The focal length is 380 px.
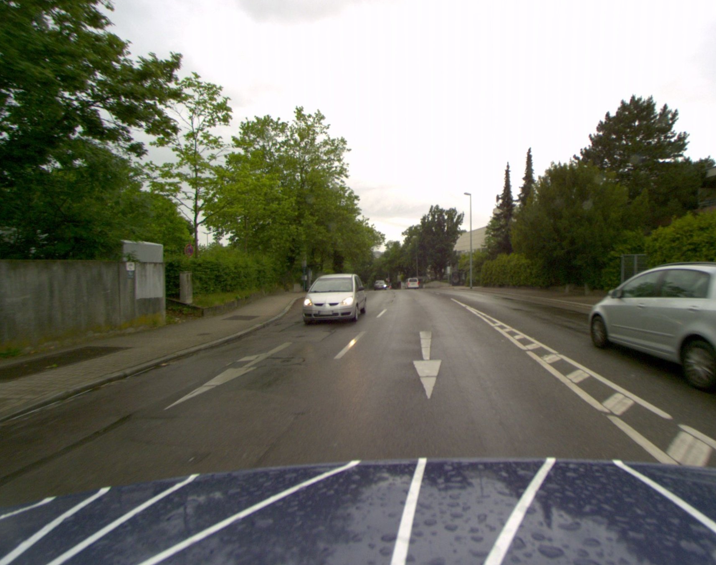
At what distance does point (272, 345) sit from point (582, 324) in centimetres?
883

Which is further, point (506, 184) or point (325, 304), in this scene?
point (506, 184)

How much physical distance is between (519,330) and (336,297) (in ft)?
18.5

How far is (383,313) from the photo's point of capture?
14.9 meters

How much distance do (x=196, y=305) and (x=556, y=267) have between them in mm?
21216

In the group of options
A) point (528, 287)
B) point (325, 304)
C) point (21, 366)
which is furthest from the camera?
point (528, 287)

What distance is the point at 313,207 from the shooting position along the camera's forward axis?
3476cm

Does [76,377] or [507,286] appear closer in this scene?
[76,377]

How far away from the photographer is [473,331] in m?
9.59

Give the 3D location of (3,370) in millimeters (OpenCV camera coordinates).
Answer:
(-5896, 1481, 7770)

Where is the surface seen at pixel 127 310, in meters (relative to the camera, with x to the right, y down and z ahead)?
(-5.57, 0.66, 10.71)

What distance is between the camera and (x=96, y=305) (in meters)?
9.87

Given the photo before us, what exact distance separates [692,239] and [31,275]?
18255 millimetres

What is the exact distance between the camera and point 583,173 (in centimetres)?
1797

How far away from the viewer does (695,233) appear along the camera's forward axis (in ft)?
37.9

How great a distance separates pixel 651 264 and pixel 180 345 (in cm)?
1681

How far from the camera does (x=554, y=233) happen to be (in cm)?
1919

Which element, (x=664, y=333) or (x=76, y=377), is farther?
(x=76, y=377)

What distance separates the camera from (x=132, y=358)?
333 inches

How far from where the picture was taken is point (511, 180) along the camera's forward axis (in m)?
38.6

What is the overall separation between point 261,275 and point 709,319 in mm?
23781

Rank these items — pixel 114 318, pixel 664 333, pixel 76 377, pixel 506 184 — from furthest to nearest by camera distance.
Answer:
pixel 506 184, pixel 114 318, pixel 76 377, pixel 664 333

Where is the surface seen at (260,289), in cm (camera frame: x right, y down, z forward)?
(-557, 38, 2460)
